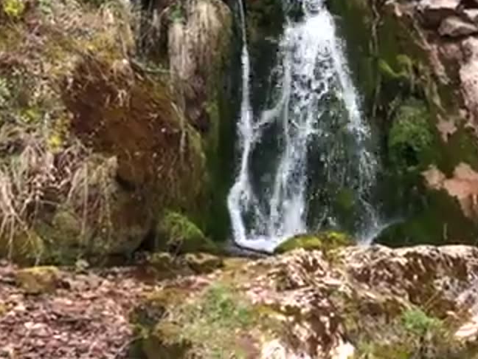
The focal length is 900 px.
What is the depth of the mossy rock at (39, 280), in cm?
676.6
